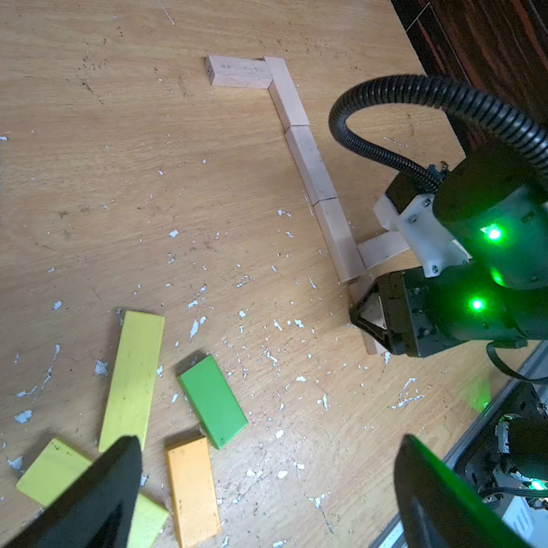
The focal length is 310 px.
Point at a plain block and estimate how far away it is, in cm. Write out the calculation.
Location: (301, 139)
Endpoints: (295, 125), (324, 199)
Size in pixels = √((324 - 295)² + (199 - 125)²) = 79 px
Actual size ≈ 8.9 cm
Distance from the camera = focal length × actual size / size in pixels = 310 × 8.9 / 79 = 34.9 cm
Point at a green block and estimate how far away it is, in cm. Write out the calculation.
Location: (203, 383)
Endpoints: (194, 366), (233, 437)
Size in pixels = √((233 - 194)² + (437 - 366)²) = 81 px
Actual size ≈ 5.9 cm
Distance from the camera = focal length × actual size / size in pixels = 310 × 5.9 / 81 = 22.6 cm
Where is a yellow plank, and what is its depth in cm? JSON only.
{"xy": [127, 412], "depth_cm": 21.3}
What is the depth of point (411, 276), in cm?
25.1
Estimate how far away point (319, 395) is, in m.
0.298
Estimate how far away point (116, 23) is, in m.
0.305
